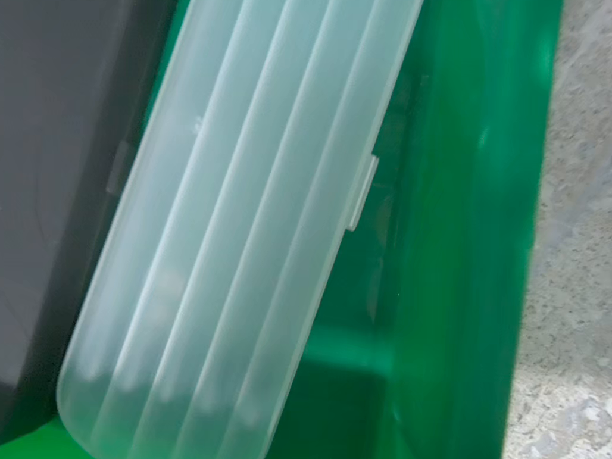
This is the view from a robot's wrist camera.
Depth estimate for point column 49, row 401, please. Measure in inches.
5.3 in
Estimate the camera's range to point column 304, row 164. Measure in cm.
12.8 cm
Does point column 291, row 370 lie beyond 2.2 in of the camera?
Yes
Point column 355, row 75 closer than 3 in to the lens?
No
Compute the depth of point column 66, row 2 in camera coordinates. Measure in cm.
13.7 cm
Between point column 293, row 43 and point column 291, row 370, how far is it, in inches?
3.8 in
